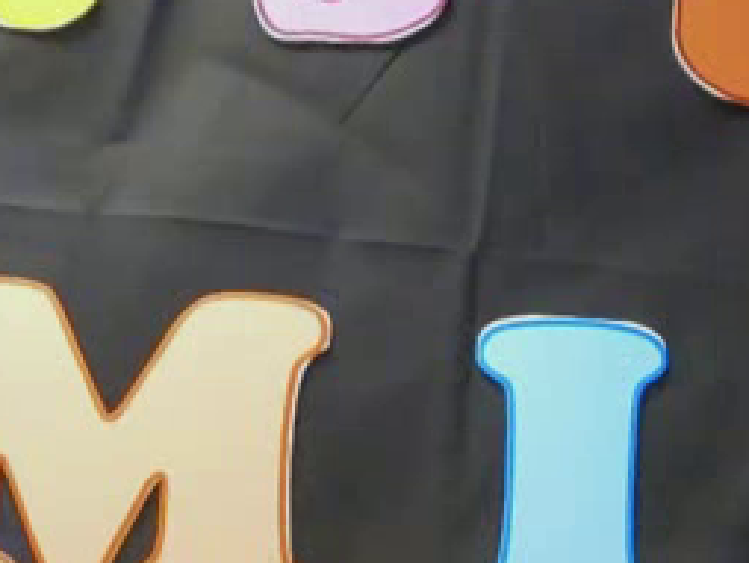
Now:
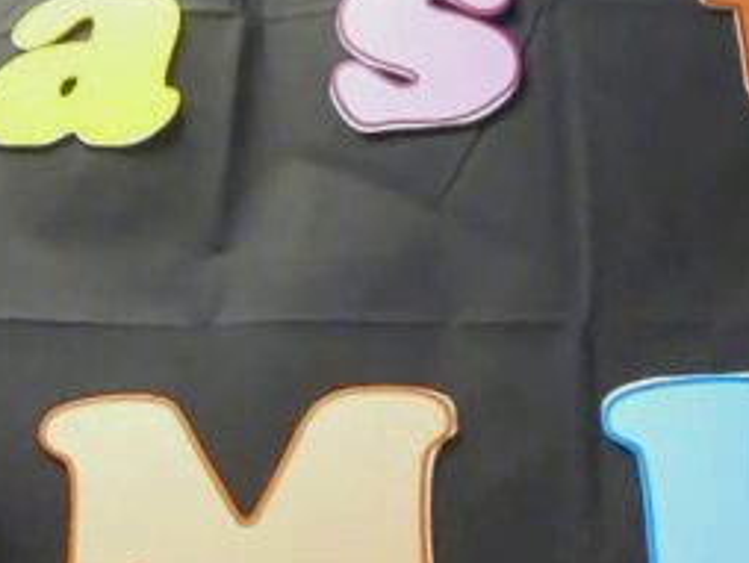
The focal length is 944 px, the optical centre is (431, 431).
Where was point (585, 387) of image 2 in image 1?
[464, 317]
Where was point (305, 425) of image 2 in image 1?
[179, 325]
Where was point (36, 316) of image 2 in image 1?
out of view
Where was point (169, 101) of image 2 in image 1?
out of view
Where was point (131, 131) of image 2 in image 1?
[48, 16]
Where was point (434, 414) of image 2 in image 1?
[310, 326]
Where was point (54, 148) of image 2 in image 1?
out of view
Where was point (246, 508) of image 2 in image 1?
[111, 403]
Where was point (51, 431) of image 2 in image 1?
out of view
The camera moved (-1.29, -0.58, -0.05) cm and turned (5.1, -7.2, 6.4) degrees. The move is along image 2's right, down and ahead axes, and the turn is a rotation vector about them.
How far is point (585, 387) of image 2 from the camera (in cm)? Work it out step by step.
Same point in image 1: (464, 317)
Lens distortion: too large to triangulate
Depth by eye ≈ 82.8 cm
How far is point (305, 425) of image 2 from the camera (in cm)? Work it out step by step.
Same point in image 1: (179, 325)
Lens distortion: too large to triangulate
Depth by eye ≈ 82.0 cm
